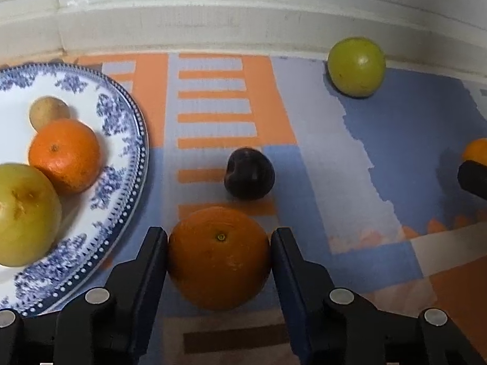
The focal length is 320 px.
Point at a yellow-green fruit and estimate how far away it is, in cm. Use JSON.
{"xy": [10, 205], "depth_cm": 11.0}
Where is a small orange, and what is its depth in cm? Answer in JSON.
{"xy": [217, 255], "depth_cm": 10.3}
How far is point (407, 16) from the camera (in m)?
0.286
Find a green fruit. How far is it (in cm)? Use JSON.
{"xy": [355, 61], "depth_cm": 22.4}
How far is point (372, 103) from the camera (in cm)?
24.6
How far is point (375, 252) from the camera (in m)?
0.156
